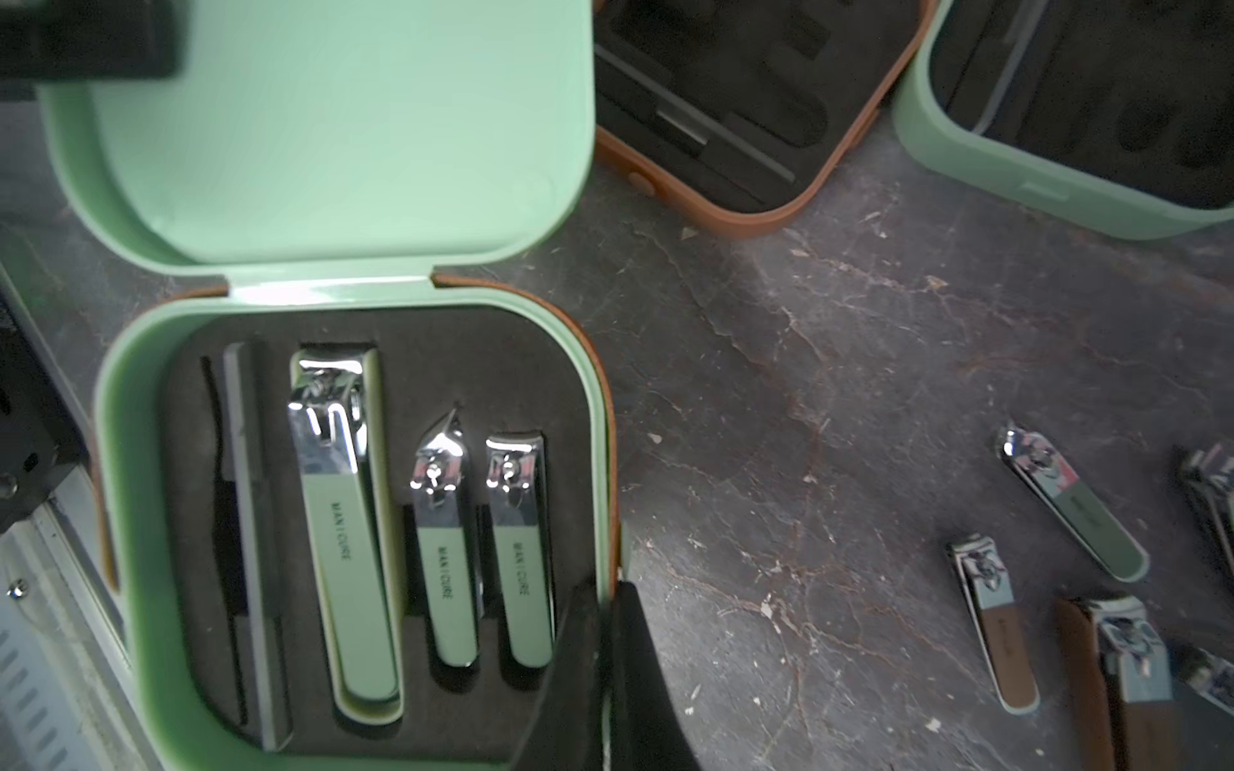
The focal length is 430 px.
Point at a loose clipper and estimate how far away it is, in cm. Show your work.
Location: (994, 628)
Opposite edges: (969, 537), (1030, 712)
Apparent span = sqrt((1030 - 969)^2 + (712 - 537)^2) = 185 px
Actual span ≈ 5.9 cm
Distance = focal length * actual span / apparent span = 430 * 5.9 / 185 = 13.7 cm
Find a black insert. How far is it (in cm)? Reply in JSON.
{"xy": [534, 373], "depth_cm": 9.2}
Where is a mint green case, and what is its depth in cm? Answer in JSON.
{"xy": [347, 166], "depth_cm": 8.7}
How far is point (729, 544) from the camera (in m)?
0.17
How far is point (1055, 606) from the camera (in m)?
0.15
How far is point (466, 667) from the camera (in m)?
0.10
